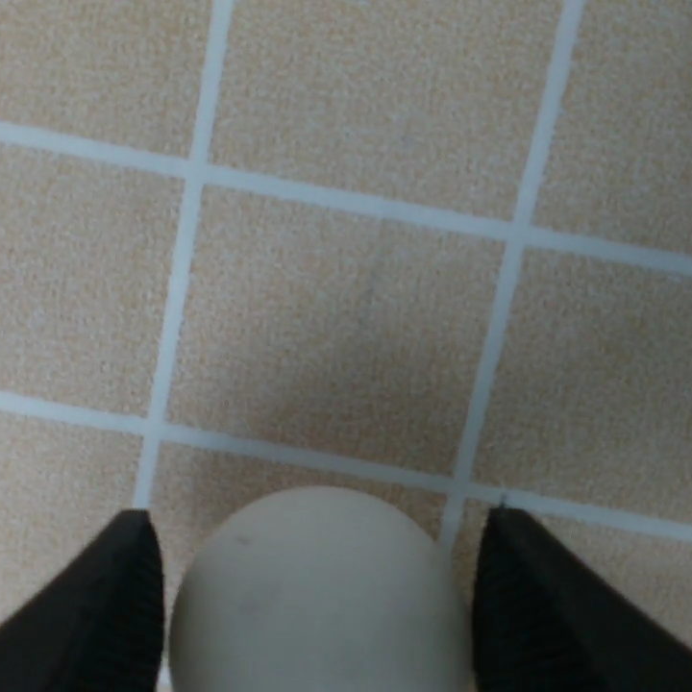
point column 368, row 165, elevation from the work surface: 0.0 centimetres
